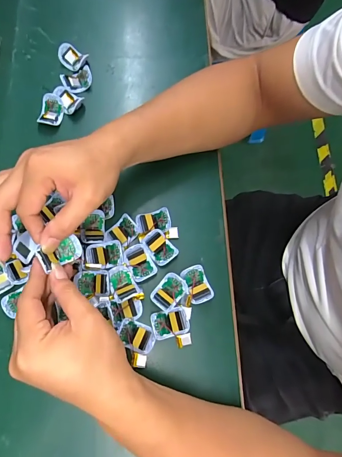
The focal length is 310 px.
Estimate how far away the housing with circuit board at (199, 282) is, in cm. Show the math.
Opposite edges: (190, 266), (204, 302)
Actual span ≈ 4.6 cm
Apparent span = √((204 − 190)² + (302 − 266)²) = 39 px
Distance = focal length × actual span / apparent span = 310 × 4.6 / 39 = 36.6 cm
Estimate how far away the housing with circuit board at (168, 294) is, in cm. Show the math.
Opposite edges: (181, 278), (157, 306)
Actual span ≈ 4.4 cm
Apparent span = √((181 − 157)² + (306 − 278)²) = 37 px
Distance = focal length × actual span / apparent span = 310 × 4.4 / 37 = 36.9 cm
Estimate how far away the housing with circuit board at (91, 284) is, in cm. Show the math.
Opposite edges: (74, 282), (108, 282)
Actual span ≈ 4.0 cm
Apparent span = 108 − 74 = 34 px
Distance = focal length × actual span / apparent span = 310 × 4.0 / 34 = 36.5 cm
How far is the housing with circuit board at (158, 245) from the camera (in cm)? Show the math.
Opposite edges: (147, 233), (171, 261)
Actual span ≈ 4.4 cm
Apparent span = √((171 − 147)² + (261 − 233)²) = 37 px
Distance = focal length × actual span / apparent span = 310 × 4.4 / 37 = 36.9 cm
